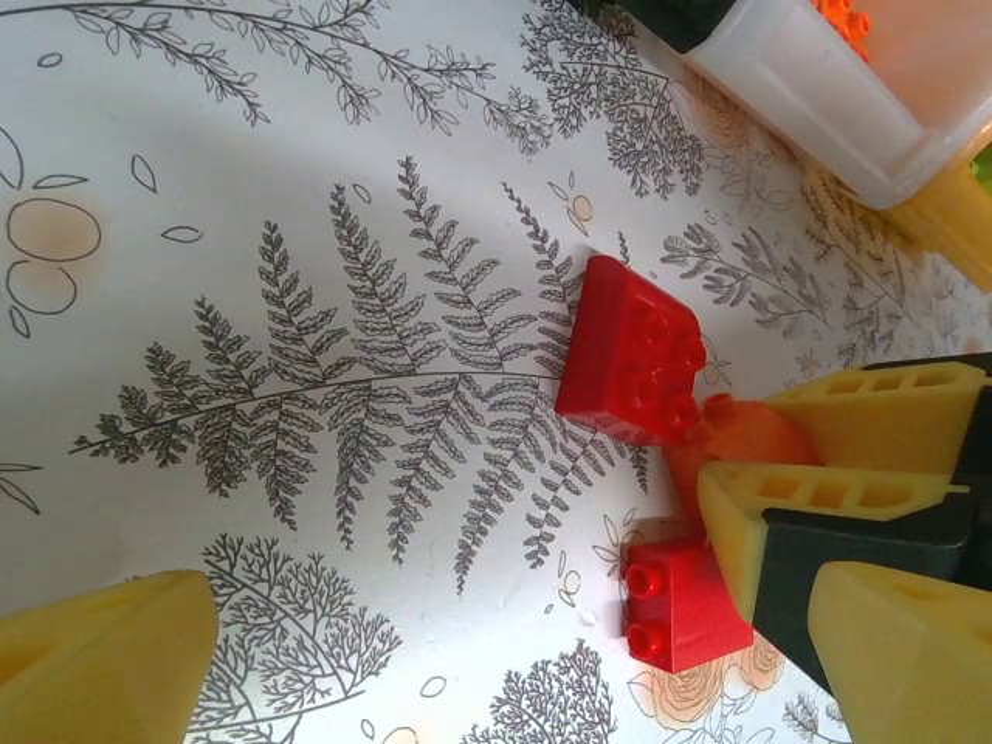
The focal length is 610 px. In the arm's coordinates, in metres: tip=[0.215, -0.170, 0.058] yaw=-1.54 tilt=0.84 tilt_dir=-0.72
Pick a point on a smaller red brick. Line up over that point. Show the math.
Smaller red brick: at (681, 606)
Spot straight below the gripper: (381, 554)
Gap right in the image: about 0.080 m
Gap up in the image: about -0.021 m
Image right, in the arm's axes = (cos(yaw), sin(yaw)) = (cos(-1.54), sin(-1.54)) = (0.031, -1.000)
Image up, in the arm's axes = (-sin(yaw), cos(yaw)) = (1.000, 0.031)
Move = gap right * image right + gap up * image up = 0.080 * (0.031, -1.000) + (-0.021) * (1.000, 0.031) = (-0.019, -0.081) m
Goal = tip + move = (0.215, -0.170) + (-0.019, -0.081) = (0.196, -0.251) m
Distance to move = sqrt((-0.019)^2 + (-0.081)^2) = 0.083 m
Lined up to begin with (within 0.02 m)? 0.083 >= 0.02, so no
